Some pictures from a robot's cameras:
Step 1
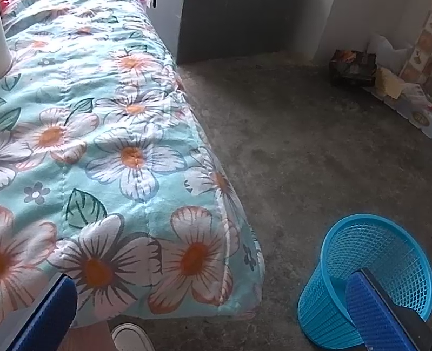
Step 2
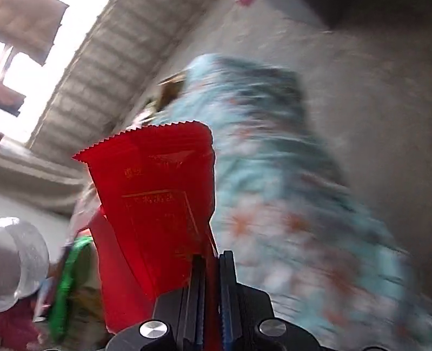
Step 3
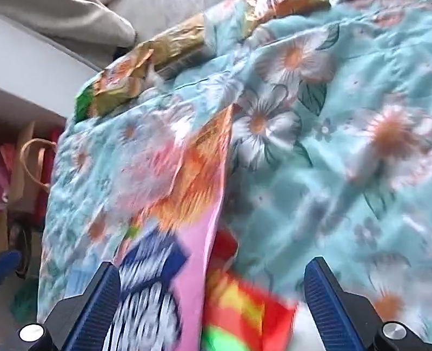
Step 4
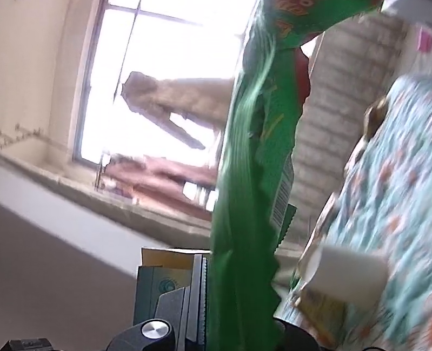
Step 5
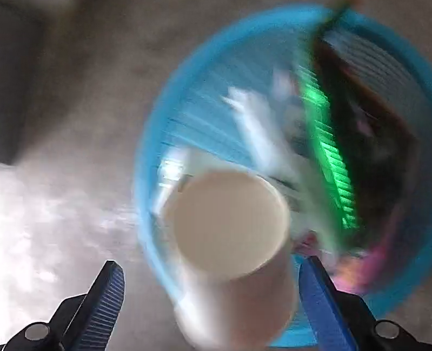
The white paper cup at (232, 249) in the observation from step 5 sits ninety-four millimetres from the camera.
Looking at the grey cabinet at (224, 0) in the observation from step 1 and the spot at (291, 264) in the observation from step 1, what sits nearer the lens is the spot at (291, 264) in the observation from step 1.
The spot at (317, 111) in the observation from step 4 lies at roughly two thousand three hundred forty-two millimetres from the camera.
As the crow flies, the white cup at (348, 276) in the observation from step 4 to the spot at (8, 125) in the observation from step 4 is two thousand eight hundred ten millimetres.
